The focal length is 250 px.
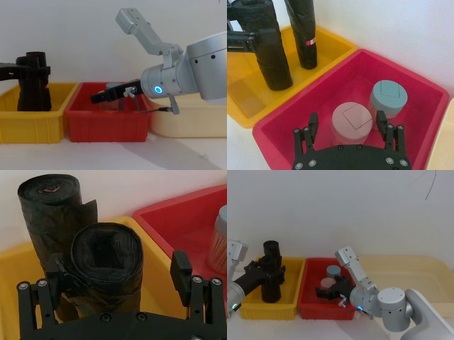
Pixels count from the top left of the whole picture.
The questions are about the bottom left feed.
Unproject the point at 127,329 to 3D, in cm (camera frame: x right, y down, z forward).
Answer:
(0.6, 3.3, 11.5)

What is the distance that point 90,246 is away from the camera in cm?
14.3

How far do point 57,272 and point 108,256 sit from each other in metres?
0.04

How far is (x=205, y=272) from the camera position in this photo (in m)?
0.35

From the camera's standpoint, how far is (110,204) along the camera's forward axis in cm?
31.6

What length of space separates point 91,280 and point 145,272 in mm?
191

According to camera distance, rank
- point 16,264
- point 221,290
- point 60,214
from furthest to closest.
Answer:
point 16,264 > point 60,214 > point 221,290

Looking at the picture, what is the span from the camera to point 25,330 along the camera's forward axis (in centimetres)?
12.8

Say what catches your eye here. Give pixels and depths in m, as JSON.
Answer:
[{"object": "garbage bag", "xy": [106, 255], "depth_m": 0.141}]

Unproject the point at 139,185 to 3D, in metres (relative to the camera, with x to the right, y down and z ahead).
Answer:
(0.034, -0.091, 0.323)

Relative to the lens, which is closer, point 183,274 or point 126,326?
point 126,326

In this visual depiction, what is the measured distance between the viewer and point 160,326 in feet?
0.38

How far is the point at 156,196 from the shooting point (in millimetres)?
350

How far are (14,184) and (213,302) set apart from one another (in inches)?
8.18

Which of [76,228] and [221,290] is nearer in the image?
[221,290]

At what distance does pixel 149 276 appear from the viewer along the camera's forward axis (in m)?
0.30

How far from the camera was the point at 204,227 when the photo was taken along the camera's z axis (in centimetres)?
41.3

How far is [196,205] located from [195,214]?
17 mm
